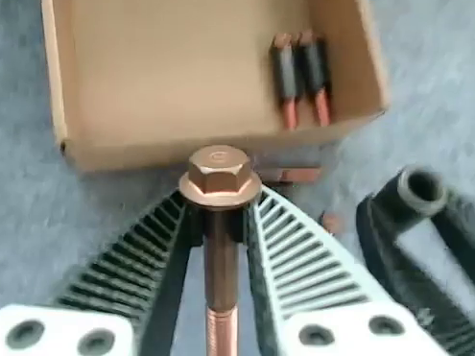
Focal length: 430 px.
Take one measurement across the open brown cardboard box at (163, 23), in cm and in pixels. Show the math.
True size ≈ 18.2 cm
Edge pixels: (44, 35), (368, 5)
Size in the image = √((368 - 44)² + (35 - 5)²) = 325 px
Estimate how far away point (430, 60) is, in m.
0.324
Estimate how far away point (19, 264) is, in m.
0.244
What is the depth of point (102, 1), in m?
0.290
